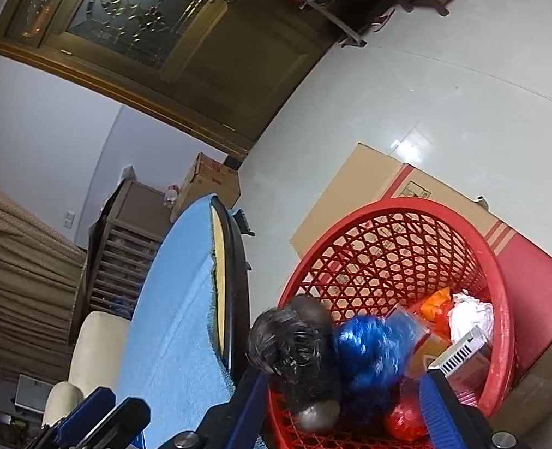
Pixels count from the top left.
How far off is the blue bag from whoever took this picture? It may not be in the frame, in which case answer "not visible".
Around 0.8 feet.
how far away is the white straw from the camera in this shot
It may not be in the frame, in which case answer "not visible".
not visible
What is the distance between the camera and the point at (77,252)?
Around 9.2 feet.
